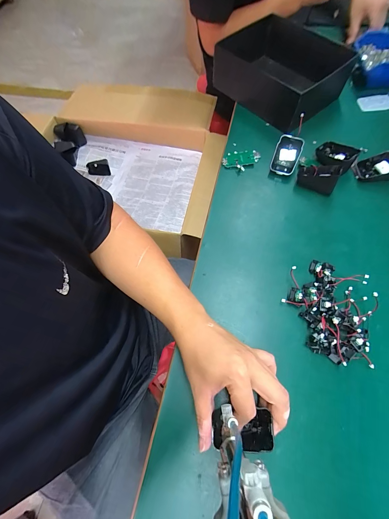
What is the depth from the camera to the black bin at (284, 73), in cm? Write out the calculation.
Edges: (221, 41), (337, 99)
Actual span parallel to the image plane ≈ 28.0 cm
Span in pixels = √((337 − 221)² + (99 − 41)²) = 130 px
Focal length ≈ 240 px
Distance from the camera = focal length × actual span ÷ span in pixels = 240 × 28.0 ÷ 130 = 51.7 cm
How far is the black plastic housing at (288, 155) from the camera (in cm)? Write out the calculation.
Edges: (293, 136), (280, 175)
Actual span parallel to the image plane ≈ 7.8 cm
Span in pixels = √((293 − 280)² + (175 − 136)²) = 41 px
Distance from the camera = focal length × actual span ÷ span in pixels = 240 × 7.8 ÷ 41 = 45.7 cm
